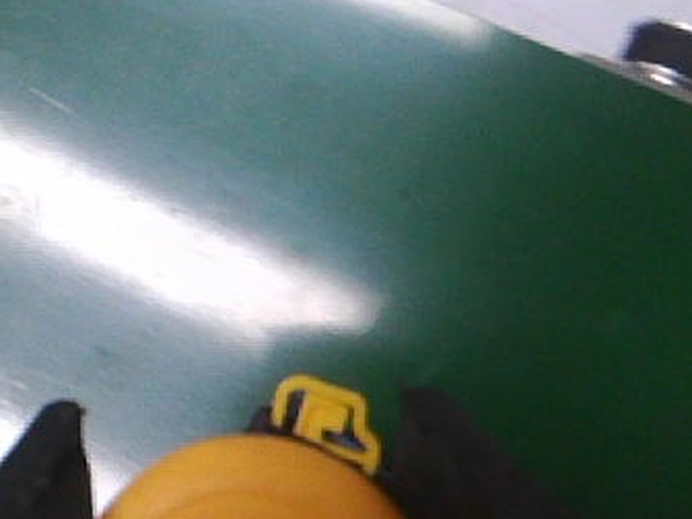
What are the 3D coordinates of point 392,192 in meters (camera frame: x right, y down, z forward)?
(0.010, -0.015, 0.231)

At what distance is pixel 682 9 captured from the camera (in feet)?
1.01

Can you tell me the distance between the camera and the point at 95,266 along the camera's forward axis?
22.9cm

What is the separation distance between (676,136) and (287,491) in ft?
0.55

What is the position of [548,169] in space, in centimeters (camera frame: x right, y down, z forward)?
(4.5, -2.0, 23.1)

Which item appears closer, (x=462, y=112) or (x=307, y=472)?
(x=307, y=472)

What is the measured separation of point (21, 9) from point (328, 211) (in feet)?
0.29

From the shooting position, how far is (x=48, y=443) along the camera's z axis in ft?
0.33

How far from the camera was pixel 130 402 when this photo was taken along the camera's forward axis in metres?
0.23

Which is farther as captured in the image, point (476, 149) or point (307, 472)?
point (476, 149)

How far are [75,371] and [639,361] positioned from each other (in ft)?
0.41

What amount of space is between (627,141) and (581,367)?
5.1 cm

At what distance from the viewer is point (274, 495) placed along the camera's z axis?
0.09m

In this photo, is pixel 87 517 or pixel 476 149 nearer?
pixel 87 517

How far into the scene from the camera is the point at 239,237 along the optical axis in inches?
9.05

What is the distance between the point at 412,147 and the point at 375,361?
0.05m

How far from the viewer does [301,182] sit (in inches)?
9.09

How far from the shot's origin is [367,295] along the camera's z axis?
0.23m

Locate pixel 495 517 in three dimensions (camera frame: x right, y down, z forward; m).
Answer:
(0.012, 0.021, 0.088)

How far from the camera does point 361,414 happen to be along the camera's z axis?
217mm

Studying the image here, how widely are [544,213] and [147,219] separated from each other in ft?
0.29
